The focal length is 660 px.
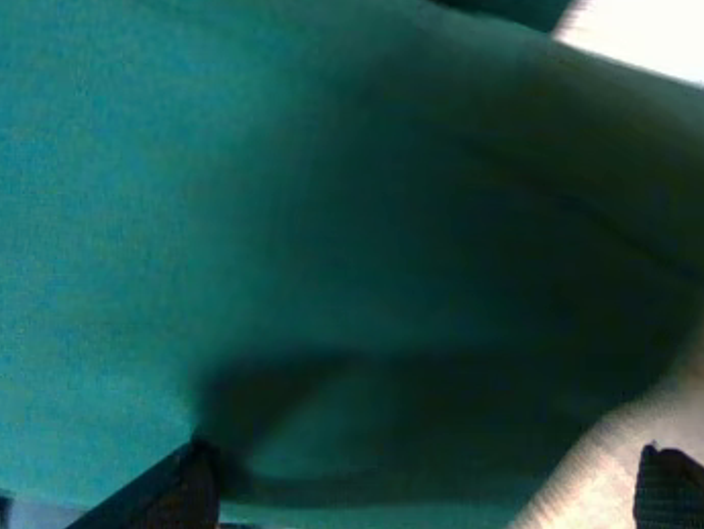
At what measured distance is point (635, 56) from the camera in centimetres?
34.4

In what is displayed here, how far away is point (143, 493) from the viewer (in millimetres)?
79

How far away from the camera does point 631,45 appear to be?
0.348 m

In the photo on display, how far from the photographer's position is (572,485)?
1.146 feet

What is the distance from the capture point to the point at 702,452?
28.0cm
